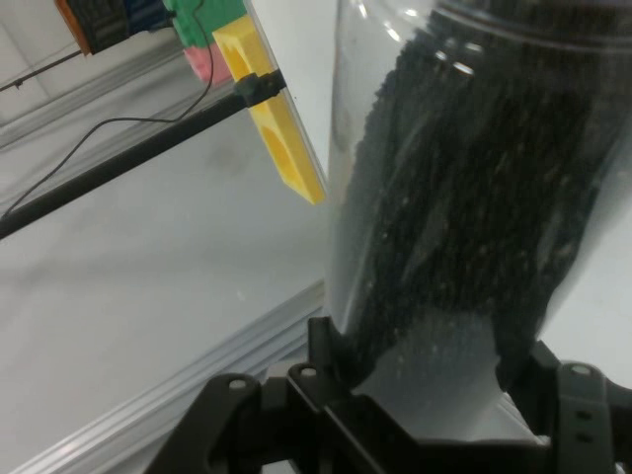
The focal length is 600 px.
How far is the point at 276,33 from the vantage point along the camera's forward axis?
0.643 metres

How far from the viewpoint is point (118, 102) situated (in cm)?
255.4

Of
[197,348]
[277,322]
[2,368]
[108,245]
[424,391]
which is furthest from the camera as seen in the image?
[108,245]

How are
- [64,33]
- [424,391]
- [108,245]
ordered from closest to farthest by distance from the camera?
[424,391]
[108,245]
[64,33]

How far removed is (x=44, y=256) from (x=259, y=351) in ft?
2.605

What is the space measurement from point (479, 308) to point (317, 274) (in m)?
0.986

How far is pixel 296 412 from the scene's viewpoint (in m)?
0.132

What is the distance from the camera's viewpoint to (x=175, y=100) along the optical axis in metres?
2.361

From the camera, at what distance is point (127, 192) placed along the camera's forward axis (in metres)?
1.597

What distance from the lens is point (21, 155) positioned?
2.431 meters

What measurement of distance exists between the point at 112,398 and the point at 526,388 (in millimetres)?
994

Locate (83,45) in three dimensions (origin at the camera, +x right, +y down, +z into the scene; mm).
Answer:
(-891, -730, 2306)

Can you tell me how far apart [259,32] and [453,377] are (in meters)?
0.727

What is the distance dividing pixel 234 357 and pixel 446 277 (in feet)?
2.731

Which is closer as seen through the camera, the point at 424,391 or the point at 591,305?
the point at 424,391

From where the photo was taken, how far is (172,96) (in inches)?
94.83

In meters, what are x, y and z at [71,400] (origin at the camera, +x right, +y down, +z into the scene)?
(-0.430, 0.288, 1.058)

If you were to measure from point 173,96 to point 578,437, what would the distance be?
2.455 meters

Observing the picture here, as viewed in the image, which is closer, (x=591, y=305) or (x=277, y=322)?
(x=591, y=305)

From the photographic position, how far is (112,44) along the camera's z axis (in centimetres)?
232.5

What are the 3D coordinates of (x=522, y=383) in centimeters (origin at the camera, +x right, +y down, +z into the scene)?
(5.4, 3.8, 15.7)

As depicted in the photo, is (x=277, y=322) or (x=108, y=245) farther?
(x=108, y=245)

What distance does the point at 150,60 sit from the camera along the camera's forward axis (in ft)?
9.242
